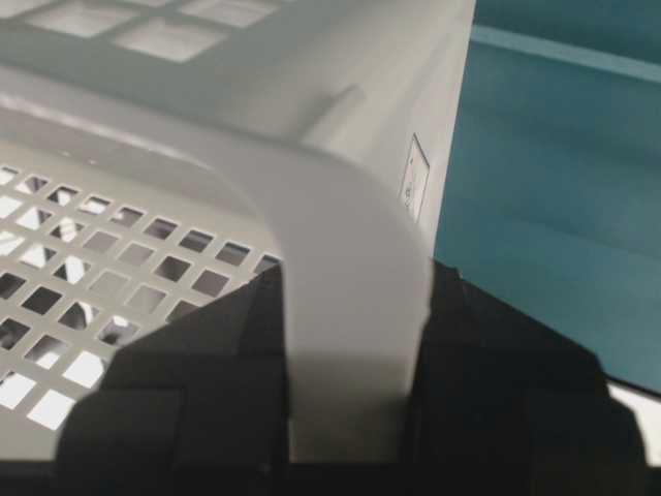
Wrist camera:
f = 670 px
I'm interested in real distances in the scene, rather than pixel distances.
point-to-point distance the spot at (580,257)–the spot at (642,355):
11 cm
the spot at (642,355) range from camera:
61 cm
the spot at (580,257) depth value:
59 cm
